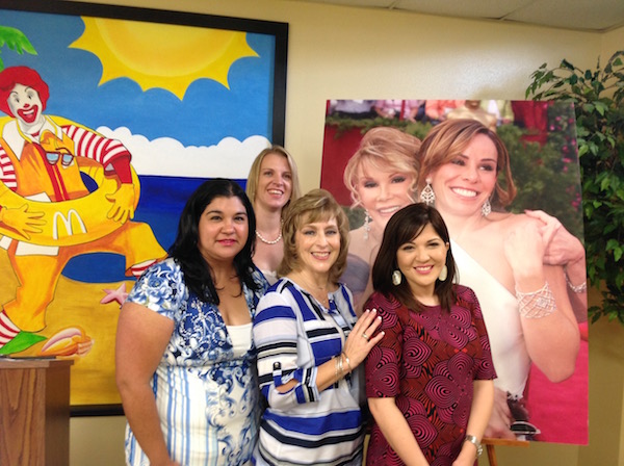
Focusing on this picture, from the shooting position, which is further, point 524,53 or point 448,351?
point 524,53

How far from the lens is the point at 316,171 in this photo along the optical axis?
3.09 metres

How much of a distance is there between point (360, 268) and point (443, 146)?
2.13 feet

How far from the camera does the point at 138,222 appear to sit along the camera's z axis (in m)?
2.89

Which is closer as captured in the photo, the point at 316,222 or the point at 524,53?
the point at 316,222

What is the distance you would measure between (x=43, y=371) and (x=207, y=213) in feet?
2.59

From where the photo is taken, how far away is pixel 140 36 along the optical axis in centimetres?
285

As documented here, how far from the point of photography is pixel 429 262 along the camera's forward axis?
1.69 metres

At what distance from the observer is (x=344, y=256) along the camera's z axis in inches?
73.6

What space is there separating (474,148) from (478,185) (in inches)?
6.5

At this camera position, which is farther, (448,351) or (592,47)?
(592,47)

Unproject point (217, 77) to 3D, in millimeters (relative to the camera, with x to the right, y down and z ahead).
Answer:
(-526, -868, 2945)

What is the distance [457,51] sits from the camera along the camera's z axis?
3.20 meters

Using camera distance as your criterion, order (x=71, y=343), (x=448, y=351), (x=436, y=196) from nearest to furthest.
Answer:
(x=448, y=351), (x=436, y=196), (x=71, y=343)

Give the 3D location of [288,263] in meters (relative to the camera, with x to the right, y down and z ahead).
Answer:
(-0.08, 0.10, 1.80)

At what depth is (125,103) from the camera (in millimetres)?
2859

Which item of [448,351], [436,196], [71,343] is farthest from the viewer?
[71,343]

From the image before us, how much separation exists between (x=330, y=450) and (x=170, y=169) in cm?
183

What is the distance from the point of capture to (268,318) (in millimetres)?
1636

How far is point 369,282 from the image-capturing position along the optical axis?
2.31m

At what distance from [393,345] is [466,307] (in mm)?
306

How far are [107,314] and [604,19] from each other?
3336 mm

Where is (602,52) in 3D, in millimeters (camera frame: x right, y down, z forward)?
(1840, -1142, 3338)
